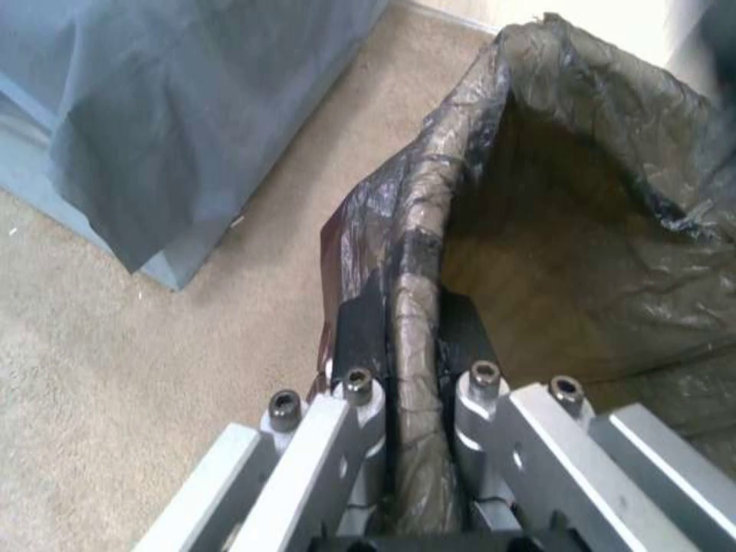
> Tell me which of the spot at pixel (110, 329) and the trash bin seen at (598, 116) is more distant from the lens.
spot at pixel (110, 329)
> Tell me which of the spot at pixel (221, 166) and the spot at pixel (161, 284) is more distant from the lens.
spot at pixel (161, 284)
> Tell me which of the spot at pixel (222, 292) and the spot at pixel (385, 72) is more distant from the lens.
spot at pixel (385, 72)
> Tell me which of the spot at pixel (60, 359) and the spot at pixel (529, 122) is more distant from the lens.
spot at pixel (60, 359)
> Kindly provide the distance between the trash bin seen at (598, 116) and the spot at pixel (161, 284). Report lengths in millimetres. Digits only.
529
